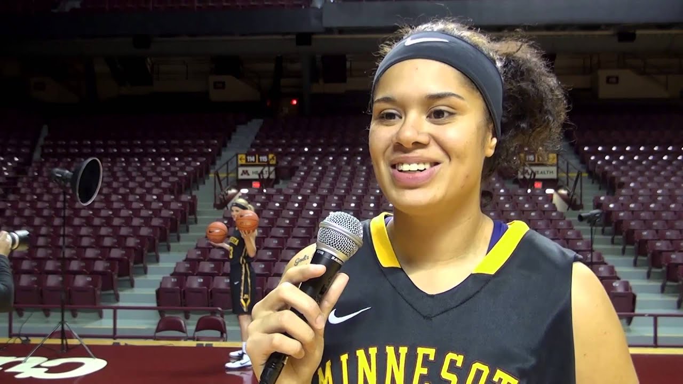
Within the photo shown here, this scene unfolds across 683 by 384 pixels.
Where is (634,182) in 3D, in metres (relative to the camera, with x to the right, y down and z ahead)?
(5.50, -0.19, 10.89)

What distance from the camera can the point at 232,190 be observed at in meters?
12.1

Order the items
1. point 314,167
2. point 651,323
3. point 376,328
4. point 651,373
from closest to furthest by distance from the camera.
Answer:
point 376,328
point 651,373
point 651,323
point 314,167

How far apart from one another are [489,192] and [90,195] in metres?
5.00

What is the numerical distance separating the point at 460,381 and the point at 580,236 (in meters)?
8.00

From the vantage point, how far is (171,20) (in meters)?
13.5

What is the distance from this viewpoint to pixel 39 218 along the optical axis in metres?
9.69

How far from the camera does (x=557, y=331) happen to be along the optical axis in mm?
1144

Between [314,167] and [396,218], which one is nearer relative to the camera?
[396,218]

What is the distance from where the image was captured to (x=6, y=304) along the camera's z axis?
3.58 meters

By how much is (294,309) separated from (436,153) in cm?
42

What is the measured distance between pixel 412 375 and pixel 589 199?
1119 cm

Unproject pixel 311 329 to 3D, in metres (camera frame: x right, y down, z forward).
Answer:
(-0.06, 0.26, 1.11)

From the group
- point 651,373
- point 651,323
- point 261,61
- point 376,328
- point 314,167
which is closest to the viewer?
point 376,328

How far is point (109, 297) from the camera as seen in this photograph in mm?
8039

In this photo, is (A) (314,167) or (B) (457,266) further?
(A) (314,167)

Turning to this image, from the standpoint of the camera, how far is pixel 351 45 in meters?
15.5

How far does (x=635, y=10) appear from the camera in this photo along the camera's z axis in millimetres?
12492

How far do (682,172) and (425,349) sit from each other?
39.4 feet

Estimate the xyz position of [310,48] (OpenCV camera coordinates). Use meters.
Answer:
(-0.81, -3.79, 15.29)

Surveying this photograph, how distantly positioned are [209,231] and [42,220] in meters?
5.09

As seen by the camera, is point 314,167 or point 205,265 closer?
point 205,265

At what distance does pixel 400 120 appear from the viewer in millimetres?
1210
